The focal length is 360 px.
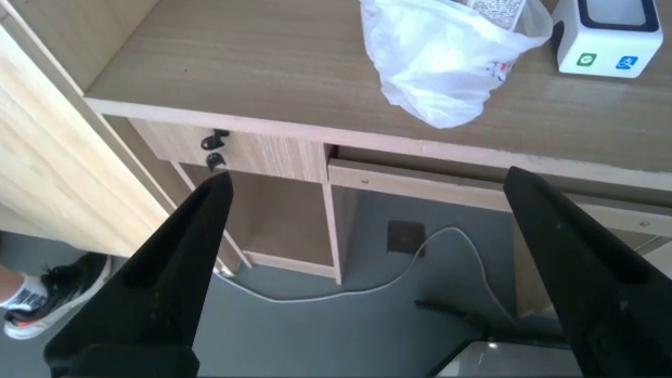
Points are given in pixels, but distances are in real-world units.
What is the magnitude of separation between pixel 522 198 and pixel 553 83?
43.7 centimetres

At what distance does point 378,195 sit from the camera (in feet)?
4.027

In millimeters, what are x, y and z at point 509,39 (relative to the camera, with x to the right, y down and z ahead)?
(179, -154, 370)

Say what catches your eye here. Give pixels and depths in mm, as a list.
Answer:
- bag (442, 55): 373 mm

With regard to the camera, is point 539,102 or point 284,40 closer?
point 539,102

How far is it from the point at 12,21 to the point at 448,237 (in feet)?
3.566

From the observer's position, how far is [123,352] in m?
0.066

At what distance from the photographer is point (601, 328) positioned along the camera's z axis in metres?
0.082

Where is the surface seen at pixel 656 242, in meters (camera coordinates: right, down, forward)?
(0.500, 0.083, 0.556)

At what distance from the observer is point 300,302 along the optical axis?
1053mm

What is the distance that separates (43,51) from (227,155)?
0.248 meters

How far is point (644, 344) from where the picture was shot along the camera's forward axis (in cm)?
7.0

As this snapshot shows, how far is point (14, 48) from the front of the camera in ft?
1.327

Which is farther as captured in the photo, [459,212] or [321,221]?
[459,212]

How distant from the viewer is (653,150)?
40.5cm

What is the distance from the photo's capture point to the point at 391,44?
0.404 meters

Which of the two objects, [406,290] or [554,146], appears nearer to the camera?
[554,146]

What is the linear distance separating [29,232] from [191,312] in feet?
4.652
